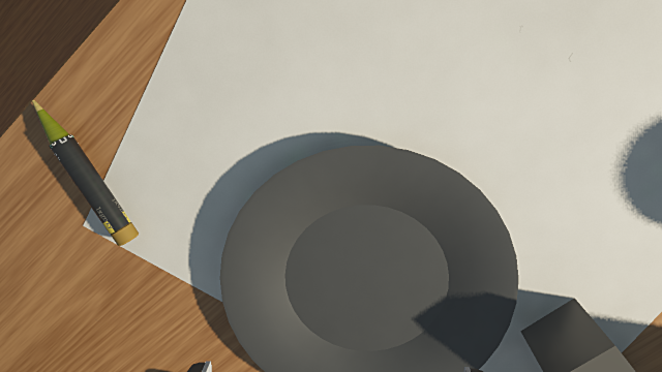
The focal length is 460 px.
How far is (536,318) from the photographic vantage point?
33.7 cm

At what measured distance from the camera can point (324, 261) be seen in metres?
0.329

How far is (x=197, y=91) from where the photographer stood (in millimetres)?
303

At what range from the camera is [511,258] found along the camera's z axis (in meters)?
0.306

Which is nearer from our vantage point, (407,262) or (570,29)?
(570,29)

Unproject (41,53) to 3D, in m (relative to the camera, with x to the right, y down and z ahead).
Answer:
(-0.584, -0.269, 0.931)

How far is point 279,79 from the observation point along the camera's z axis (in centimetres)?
29.8

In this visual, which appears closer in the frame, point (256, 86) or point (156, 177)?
point (256, 86)

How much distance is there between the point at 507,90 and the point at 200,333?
0.284 metres

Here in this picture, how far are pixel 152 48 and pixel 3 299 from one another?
236 millimetres

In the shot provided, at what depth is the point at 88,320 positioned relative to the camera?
14.25 inches

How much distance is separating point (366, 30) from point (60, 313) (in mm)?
315

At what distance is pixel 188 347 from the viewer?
0.363m

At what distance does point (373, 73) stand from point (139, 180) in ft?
0.586

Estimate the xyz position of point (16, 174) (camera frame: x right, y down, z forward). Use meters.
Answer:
(-0.225, -0.009, 0.329)

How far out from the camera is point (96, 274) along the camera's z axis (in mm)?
349
